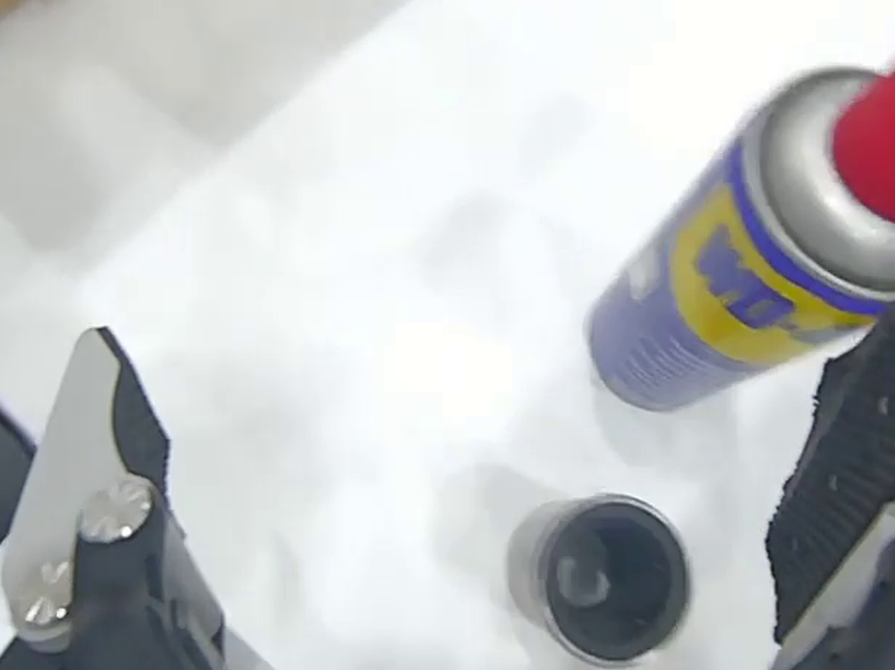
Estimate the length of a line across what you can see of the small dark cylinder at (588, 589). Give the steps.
Physical size ≈ 5.0 cm
Edge pixels: (552, 636), (652, 511)
Apparent size = √((652 − 552)² + (636 − 511)²) = 160 px
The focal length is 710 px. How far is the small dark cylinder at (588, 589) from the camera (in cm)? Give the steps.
Distance from the camera = focal length × physical size ÷ apparent size = 710 × 5.0 ÷ 160 = 22.2 cm
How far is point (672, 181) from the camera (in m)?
0.338
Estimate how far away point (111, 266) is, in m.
0.309
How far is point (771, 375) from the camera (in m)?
0.312
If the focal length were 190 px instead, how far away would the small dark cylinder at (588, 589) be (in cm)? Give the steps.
Distance from the camera = focal length × physical size ÷ apparent size = 190 × 5.0 ÷ 160 = 5.9 cm
